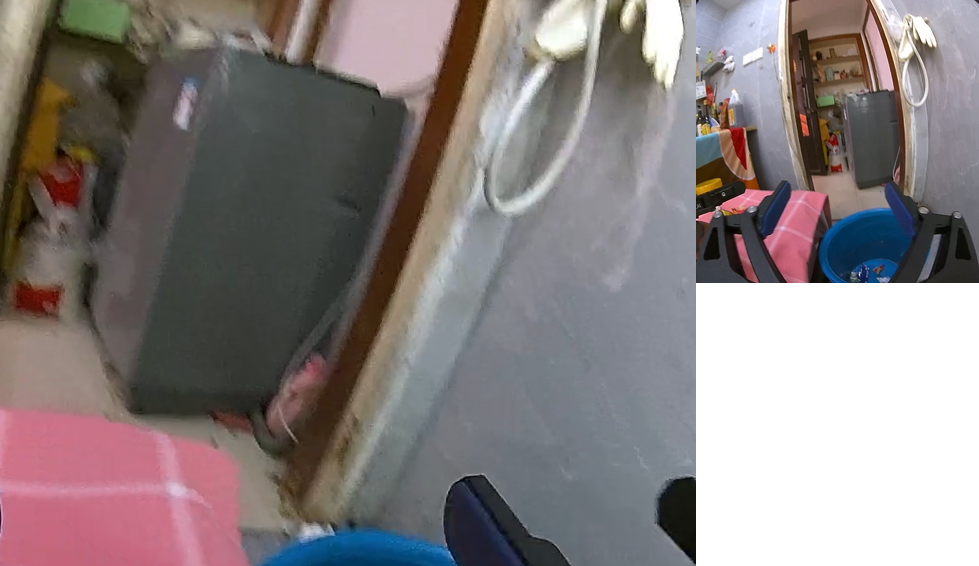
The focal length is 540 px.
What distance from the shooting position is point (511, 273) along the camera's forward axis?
932 millimetres

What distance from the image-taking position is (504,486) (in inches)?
32.92

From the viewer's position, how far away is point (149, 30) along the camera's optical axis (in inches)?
61.58

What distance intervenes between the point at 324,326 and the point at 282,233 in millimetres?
255

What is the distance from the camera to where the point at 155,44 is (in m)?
1.564

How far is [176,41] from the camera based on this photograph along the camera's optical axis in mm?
1619

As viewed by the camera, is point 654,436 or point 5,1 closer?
point 5,1

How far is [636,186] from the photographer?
0.742 m

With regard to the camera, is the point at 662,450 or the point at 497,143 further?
the point at 497,143

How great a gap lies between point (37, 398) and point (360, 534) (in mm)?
950

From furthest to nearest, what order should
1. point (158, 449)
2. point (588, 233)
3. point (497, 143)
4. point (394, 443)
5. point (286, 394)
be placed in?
point (286, 394) → point (394, 443) → point (588, 233) → point (497, 143) → point (158, 449)

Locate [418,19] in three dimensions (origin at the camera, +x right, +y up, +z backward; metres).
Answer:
(0.221, 0.691, -1.305)

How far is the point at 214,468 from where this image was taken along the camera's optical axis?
1.052 ft

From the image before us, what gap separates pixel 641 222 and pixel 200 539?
0.750m

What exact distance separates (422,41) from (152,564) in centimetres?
134.1

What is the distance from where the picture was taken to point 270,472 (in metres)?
1.163

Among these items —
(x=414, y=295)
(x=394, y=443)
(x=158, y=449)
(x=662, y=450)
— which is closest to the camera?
(x=158, y=449)

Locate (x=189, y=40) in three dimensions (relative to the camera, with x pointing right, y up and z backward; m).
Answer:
(-0.501, 0.856, -1.677)

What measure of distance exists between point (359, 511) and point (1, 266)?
1.176 metres

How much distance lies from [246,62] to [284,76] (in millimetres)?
90

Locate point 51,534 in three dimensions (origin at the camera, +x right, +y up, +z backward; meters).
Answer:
(-0.137, -0.121, -0.207)

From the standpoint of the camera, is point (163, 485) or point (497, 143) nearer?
point (163, 485)

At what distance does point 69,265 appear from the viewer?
143.7 cm
